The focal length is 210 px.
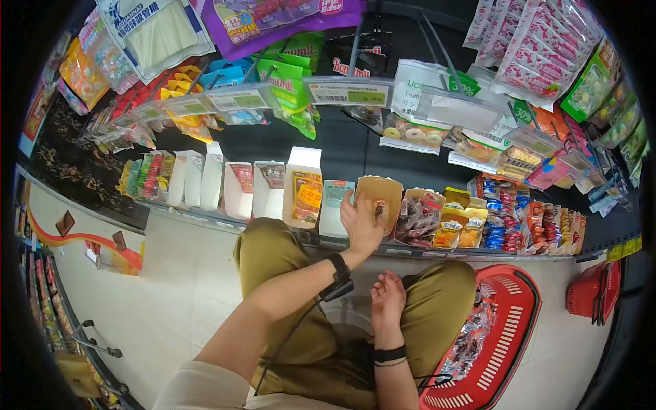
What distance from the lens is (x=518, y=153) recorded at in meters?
0.307

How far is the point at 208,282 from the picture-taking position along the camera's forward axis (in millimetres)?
758

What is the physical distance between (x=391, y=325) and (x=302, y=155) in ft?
1.446

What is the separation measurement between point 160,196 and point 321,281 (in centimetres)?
72.0

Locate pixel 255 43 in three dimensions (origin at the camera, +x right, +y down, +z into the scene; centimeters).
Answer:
(-9.5, -19.2, 18.2)

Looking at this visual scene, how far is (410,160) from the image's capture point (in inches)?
26.40

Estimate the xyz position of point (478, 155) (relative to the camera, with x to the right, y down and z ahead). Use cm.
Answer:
(27.9, -9.6, 33.3)

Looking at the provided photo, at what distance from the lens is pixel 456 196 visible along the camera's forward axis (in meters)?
0.486

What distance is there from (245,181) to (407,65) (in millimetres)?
580

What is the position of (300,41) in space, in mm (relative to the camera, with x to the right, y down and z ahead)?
(-72, -342, 339)

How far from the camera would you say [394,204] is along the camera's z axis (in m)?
0.624

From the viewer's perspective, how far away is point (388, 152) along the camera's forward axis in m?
0.670

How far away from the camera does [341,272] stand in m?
0.364

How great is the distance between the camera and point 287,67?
10.18 inches

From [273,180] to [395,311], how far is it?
493 millimetres

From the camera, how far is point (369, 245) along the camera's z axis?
1.326 ft

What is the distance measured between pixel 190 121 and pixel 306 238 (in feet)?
1.469

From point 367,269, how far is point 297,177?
400mm
